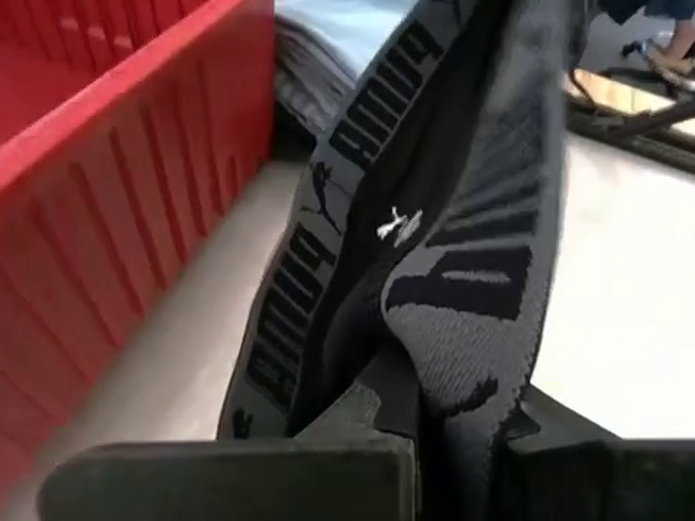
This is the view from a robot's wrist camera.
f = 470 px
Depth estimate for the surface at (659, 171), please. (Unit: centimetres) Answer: 66.9
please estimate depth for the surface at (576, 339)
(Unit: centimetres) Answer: 47.3
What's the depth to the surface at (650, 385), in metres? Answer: 0.450
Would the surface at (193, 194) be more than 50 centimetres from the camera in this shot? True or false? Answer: false
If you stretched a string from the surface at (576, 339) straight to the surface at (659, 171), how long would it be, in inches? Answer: 14.6
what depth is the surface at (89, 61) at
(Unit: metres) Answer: 0.592
